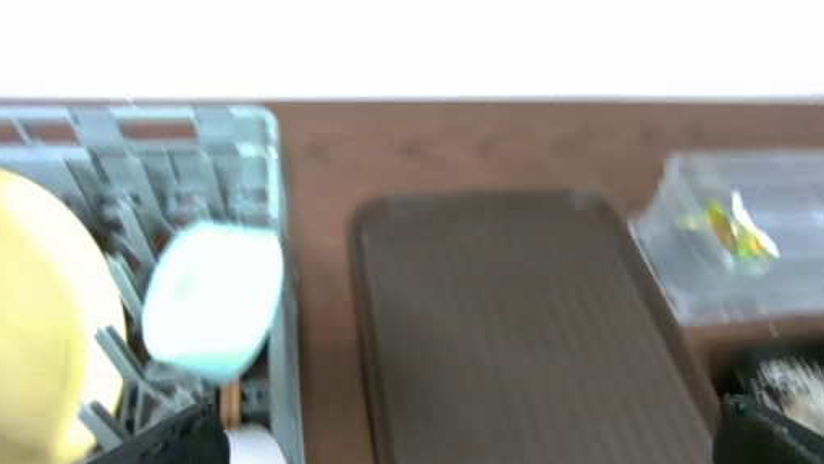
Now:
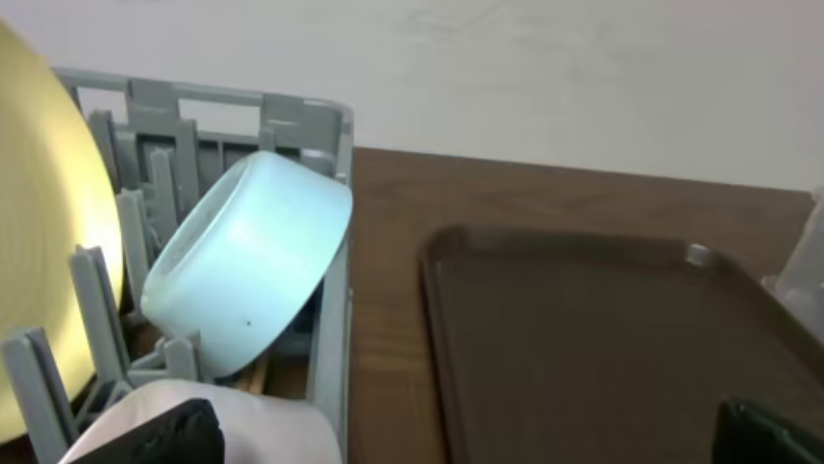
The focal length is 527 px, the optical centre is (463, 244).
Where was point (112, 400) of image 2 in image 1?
[140, 399]
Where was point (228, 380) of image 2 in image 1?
[217, 384]
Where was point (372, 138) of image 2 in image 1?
[301, 90]
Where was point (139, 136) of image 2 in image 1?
[92, 153]
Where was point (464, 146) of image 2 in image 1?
[388, 88]
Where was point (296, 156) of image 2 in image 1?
[233, 153]
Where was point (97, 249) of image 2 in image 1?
[109, 326]
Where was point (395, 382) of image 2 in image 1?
[334, 350]
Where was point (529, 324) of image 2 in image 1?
[435, 286]
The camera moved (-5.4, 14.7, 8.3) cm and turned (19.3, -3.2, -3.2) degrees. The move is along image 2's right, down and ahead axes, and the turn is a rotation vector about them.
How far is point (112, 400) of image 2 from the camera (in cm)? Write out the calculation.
In image 1: (140, 399)
Lens distortion: small
Corrected for the turn = (140, 399) rotated by (-19.3, 3.2, 3.2) degrees = (115, 590)
Parallax in y = 590 − 400 = 190 px
Pixels from centre = 590 − 244 = 346 px
Depth = (focal length × move down − pixels from centre × move ahead) / parallax = (527 × 14.7 − 346 × 8.3) / 190 = (7746.9 − 2871.8) / 190 = 4875.1 / 190 = 25.7 cm
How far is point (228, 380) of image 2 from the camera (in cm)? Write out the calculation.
In image 1: (217, 384)
Lens distortion: small
Corrected for the turn = (217, 384) rotated by (-19.3, 3.2, 3.2) degrees = (203, 578)
Parallax in y = 578 − 380 = 198 px
Pixels from centre = 578 − 244 = 334 px
Depth = (focal length × move down − pixels from centre × move ahead) / parallax = (527 × 14.7 − 334 × 8.3) / 198 = (7746.9 − 2772.2) / 198 = 4974.7 / 198 = 25.1 cm
